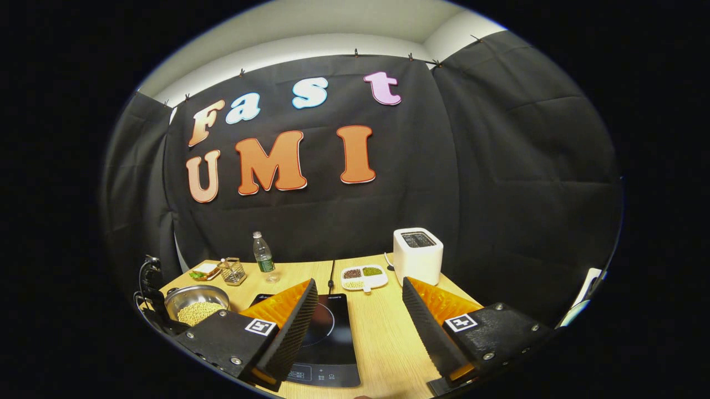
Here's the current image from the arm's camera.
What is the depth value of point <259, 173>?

Roughly 76.0 centimetres from the viewpoint.

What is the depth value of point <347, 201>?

Roughly 81.0 centimetres from the viewpoint.

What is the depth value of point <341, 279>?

Roughly 56.1 centimetres from the viewpoint.

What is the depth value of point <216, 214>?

Roughly 75.2 centimetres from the viewpoint.

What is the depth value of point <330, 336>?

Roughly 25.7 centimetres from the viewpoint.

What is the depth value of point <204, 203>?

Roughly 72.2 centimetres from the viewpoint.

